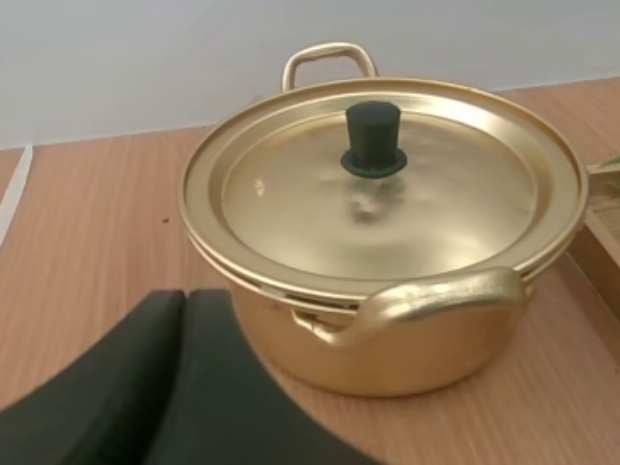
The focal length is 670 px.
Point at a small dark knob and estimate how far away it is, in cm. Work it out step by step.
Pixel: (372, 157)
Edges: (373, 101), (373, 177)
Apparent size = 177 - 101 = 76 px
Real size ≈ 3.3 cm
Distance = focal length * real size / apparent size = 670 * 3.3 / 76 = 29.1 cm
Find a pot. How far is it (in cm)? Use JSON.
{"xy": [380, 217], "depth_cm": 25.9}
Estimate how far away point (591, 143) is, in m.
0.425
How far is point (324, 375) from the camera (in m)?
0.262
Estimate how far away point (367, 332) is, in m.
0.205
